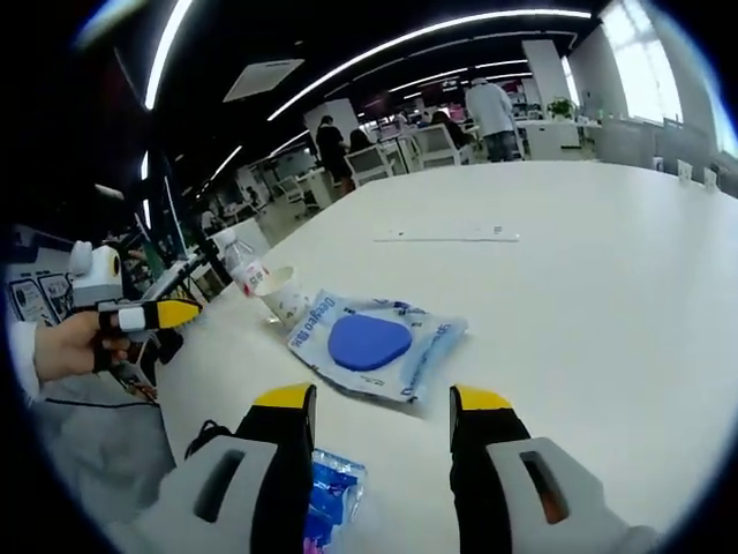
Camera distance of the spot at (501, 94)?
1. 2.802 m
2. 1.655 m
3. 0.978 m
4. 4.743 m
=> 2.
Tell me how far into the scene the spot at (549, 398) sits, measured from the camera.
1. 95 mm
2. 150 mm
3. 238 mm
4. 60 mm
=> 2.
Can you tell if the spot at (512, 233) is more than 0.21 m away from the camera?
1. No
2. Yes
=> 2.
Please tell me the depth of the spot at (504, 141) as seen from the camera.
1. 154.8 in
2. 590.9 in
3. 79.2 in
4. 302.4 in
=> 3.
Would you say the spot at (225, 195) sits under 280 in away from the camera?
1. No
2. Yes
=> 2.
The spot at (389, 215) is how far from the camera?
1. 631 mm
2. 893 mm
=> 1.
